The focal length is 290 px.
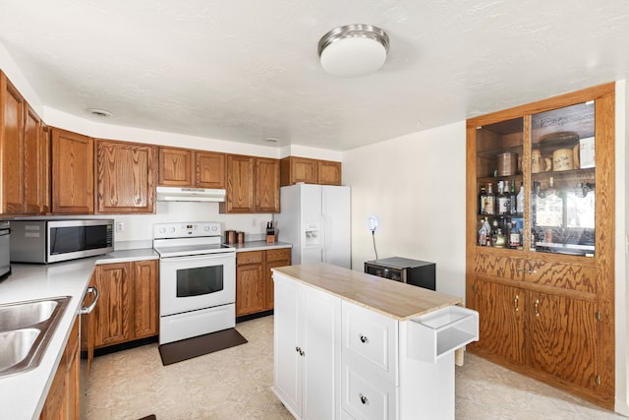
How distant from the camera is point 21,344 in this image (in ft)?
4.27

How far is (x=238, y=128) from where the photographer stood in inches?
130

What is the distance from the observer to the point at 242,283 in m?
3.62

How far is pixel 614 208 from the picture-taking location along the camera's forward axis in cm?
208

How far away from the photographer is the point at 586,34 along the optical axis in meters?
1.53

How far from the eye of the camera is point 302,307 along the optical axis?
1.88m

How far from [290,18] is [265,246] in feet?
9.33

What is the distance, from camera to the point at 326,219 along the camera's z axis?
4.09 meters

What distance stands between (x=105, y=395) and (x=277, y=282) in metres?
1.62

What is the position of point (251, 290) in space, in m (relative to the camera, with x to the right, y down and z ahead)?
(-0.81, 1.03, 3.69)

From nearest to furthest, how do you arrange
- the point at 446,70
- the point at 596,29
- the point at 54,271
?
1. the point at 596,29
2. the point at 446,70
3. the point at 54,271

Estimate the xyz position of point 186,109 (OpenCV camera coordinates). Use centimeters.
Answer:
(-119, -93, 270)

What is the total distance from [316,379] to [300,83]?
1987 millimetres

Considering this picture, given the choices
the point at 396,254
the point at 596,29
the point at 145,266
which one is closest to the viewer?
the point at 596,29

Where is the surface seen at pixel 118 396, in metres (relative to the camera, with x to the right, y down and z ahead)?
(-1.51, 1.44, 2.23)

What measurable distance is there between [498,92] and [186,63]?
2313mm

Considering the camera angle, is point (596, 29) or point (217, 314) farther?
point (217, 314)

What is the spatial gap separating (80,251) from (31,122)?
1242mm

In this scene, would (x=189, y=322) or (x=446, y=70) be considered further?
(x=189, y=322)

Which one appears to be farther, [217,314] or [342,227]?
[342,227]

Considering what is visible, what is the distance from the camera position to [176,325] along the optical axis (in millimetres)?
3115

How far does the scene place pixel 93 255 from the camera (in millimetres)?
2883

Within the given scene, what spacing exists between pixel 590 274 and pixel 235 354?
308 centimetres
